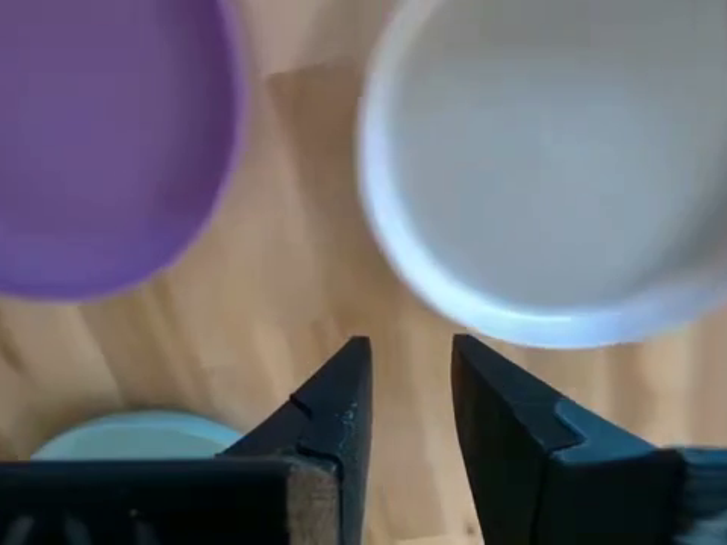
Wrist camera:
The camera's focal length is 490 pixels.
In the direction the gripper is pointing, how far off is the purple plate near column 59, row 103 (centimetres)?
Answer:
around 12.7cm
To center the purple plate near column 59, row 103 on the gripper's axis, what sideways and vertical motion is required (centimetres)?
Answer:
left: 14.4cm / up: 5.1cm
